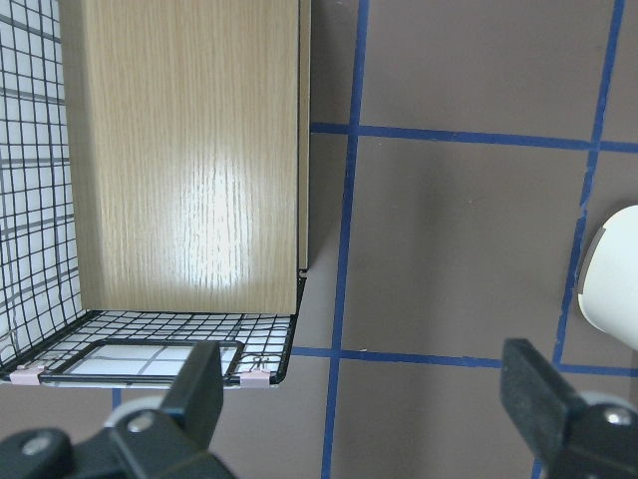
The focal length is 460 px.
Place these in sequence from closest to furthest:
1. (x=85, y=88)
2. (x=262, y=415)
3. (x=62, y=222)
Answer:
(x=85, y=88) < (x=62, y=222) < (x=262, y=415)

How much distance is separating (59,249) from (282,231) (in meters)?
0.226

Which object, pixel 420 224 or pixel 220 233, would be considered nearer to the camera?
pixel 220 233

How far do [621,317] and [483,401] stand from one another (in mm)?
163

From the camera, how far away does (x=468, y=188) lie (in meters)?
0.470

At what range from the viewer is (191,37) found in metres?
0.371

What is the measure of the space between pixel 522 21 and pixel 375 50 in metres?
0.147

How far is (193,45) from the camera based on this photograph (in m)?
0.372

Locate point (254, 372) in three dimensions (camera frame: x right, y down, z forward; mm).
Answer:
(-45, 89, 312)

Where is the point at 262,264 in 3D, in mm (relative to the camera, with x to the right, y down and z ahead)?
(-51, 20, 396)

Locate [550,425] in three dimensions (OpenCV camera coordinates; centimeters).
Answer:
(6.0, 4.8, 12.0)

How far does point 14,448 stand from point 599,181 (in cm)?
51.9

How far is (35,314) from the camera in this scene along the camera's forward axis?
1.377 feet

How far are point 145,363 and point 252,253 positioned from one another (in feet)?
0.392

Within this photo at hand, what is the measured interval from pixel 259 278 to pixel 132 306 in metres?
0.117

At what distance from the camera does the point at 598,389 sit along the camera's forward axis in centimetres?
49.2

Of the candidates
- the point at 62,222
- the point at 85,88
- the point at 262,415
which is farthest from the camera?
the point at 262,415

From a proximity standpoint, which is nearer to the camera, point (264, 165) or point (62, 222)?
point (264, 165)

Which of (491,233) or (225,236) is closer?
(225,236)

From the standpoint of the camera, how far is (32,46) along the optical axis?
400mm

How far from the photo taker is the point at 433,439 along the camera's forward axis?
499 millimetres

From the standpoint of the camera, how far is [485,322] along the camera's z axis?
48.5cm

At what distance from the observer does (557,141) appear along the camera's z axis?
464mm
